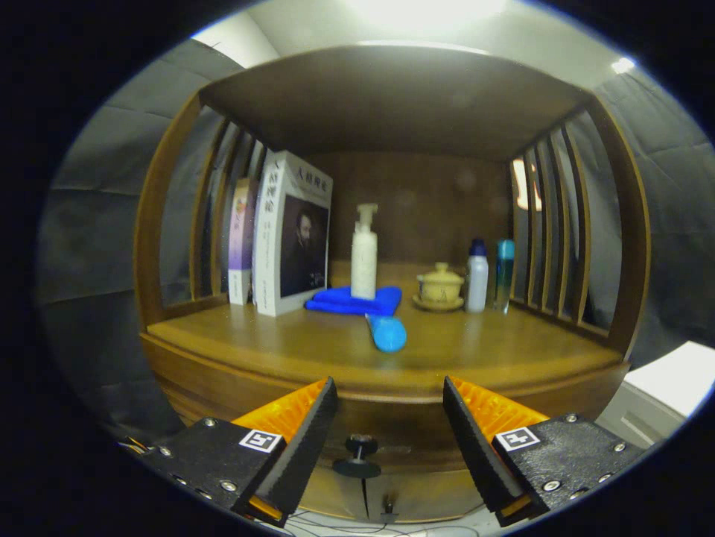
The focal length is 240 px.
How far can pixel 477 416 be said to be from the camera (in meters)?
0.084

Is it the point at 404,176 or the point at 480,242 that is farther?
the point at 404,176

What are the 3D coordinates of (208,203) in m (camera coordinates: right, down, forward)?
(-0.223, -0.110, 0.299)

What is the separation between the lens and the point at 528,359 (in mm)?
162

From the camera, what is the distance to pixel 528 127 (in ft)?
0.827

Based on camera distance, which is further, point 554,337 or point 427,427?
point 554,337

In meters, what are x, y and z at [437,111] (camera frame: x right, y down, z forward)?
(0.110, -0.277, 0.282)

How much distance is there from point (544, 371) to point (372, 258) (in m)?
0.307

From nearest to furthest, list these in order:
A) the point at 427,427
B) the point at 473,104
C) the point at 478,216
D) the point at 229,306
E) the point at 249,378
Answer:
the point at 427,427, the point at 249,378, the point at 473,104, the point at 229,306, the point at 478,216

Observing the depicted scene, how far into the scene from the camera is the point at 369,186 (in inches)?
18.93

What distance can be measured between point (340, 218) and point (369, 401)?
0.423 metres

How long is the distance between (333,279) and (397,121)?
36.7 cm

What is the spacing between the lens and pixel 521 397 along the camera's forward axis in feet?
0.389

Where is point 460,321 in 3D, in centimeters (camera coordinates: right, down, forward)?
(13.8, 8.1, 30.0)

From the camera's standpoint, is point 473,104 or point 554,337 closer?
point 554,337

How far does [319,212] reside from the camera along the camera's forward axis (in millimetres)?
409

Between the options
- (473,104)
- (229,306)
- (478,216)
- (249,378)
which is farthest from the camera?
(478,216)

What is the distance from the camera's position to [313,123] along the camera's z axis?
0.348 m

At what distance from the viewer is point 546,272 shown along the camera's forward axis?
292 millimetres

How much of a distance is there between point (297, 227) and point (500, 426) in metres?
0.353

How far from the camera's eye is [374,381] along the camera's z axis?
0.150 m

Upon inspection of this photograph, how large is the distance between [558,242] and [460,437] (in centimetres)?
34.7

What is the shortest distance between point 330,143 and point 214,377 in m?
0.482
